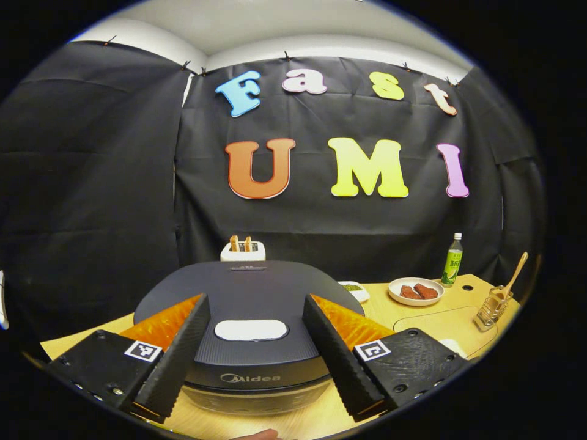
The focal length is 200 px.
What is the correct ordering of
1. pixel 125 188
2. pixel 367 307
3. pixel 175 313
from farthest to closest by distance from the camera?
pixel 125 188
pixel 367 307
pixel 175 313

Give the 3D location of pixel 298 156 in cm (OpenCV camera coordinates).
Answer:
(2.5, -29.8, 76.4)

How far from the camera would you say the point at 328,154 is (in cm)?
75.8

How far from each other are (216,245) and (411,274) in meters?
0.864

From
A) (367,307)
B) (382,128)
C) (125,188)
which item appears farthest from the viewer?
(382,128)

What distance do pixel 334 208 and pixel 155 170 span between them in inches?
31.74

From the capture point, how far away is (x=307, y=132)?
75.9cm

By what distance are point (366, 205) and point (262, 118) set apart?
2.070ft

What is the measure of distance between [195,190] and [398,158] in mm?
917

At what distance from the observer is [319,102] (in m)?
0.747

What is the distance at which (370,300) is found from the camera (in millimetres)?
482

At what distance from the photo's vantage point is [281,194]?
767 millimetres

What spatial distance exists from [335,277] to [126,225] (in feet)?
2.940

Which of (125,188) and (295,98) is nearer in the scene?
(125,188)

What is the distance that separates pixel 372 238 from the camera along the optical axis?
2.369ft

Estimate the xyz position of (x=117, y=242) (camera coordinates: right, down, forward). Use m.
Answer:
(-0.700, 0.109, 0.537)

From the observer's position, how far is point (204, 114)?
790mm

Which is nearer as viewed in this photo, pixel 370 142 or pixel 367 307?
pixel 367 307

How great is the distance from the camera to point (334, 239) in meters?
0.742

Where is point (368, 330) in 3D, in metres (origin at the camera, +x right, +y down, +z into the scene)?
(0.050, 0.077, 0.097)

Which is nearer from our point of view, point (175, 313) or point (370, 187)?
point (175, 313)

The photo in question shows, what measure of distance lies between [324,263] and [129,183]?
899 mm

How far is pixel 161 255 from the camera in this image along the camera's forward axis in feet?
2.368
